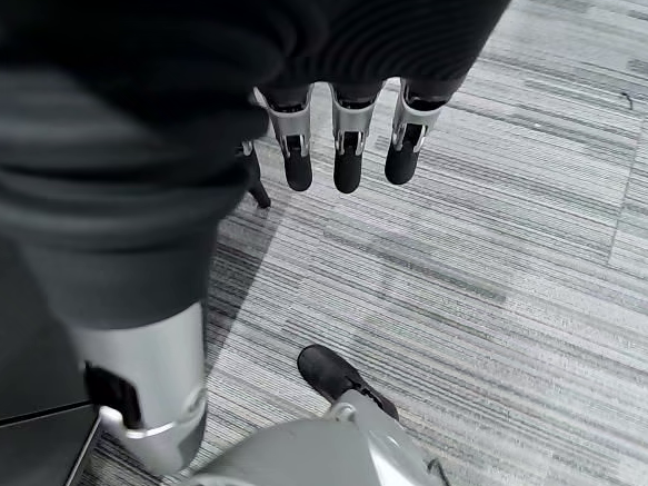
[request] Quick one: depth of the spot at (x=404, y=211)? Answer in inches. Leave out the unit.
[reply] 25.8
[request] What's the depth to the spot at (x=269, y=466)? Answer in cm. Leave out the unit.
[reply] 13.5
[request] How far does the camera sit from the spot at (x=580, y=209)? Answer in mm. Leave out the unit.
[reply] 625
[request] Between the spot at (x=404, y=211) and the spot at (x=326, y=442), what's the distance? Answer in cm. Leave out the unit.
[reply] 53.0
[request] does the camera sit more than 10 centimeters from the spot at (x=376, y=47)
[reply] No
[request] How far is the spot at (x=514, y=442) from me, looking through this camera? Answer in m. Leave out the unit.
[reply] 0.525
